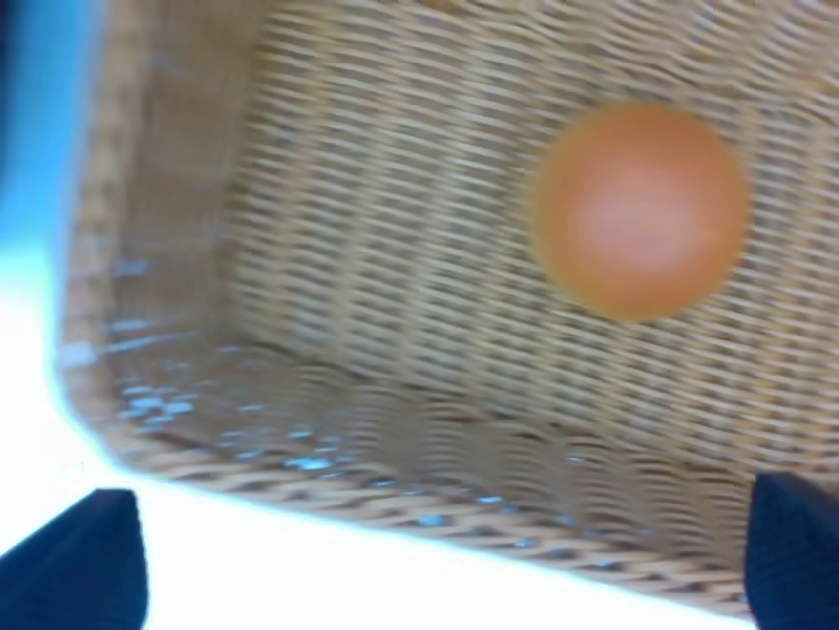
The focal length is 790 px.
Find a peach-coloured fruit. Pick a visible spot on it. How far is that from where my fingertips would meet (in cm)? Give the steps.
Where the fingertips would meet: at (448, 523), depth ≈ 12.0 cm
Peach-coloured fruit: at (639, 210), depth ≈ 23.2 cm
Forward = object depth − fingertip depth = 23.2 − 12.0 = 11.2 cm
Right of the fingertips ≈ 6.0 cm
Down from the fingertips ≈ -6.3 cm
Distance = √(forward² + right² + down²) = √(11.2² + 6.0² + (-6.3)²) = 14.2 cm
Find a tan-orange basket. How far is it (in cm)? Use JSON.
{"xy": [341, 302], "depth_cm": 27.1}
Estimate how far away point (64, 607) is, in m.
0.096
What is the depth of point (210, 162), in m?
0.246
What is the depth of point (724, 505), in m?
0.263
